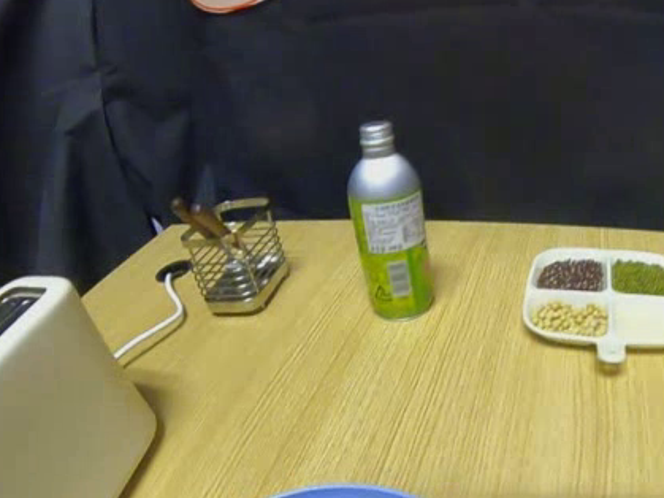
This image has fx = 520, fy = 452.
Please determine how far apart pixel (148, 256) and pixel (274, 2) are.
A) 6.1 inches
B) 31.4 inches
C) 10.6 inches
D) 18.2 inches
D) 18.2 inches
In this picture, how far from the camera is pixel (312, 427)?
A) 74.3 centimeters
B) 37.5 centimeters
B) 37.5 centimeters
